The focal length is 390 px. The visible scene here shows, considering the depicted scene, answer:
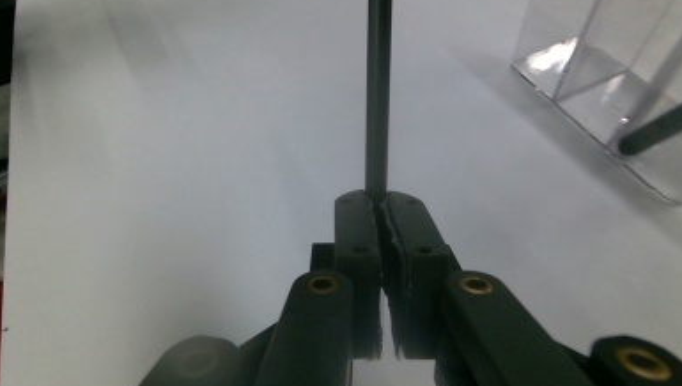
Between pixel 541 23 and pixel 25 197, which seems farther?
pixel 25 197

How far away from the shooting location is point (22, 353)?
0.594 feet

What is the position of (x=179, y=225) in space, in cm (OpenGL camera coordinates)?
(-8.9, -1.8, -21.2)

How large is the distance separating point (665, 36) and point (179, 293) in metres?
0.242

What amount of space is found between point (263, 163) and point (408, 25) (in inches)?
6.17

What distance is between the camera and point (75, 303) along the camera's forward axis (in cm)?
19.2

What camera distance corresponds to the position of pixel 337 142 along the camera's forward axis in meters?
0.233

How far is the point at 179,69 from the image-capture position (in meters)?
0.293

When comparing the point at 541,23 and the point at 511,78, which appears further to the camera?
the point at 511,78

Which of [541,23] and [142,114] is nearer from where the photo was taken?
[541,23]

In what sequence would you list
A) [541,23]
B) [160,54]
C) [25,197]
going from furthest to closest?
[160,54] → [25,197] → [541,23]

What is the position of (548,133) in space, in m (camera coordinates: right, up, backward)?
(0.118, 0.034, -0.218)

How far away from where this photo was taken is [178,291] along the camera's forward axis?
0.625ft

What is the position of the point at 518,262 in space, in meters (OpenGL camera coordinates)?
(0.083, -0.033, -0.178)

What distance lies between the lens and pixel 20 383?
17.3 cm

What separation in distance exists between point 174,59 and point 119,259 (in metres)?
0.171

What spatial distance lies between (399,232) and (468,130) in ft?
0.534

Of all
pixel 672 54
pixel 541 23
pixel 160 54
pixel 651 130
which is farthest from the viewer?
pixel 160 54

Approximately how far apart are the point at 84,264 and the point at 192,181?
0.234ft

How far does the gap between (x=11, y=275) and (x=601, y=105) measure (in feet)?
1.066

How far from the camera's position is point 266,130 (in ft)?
0.808

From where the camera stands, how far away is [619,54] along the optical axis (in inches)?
6.97

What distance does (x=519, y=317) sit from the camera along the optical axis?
60 mm
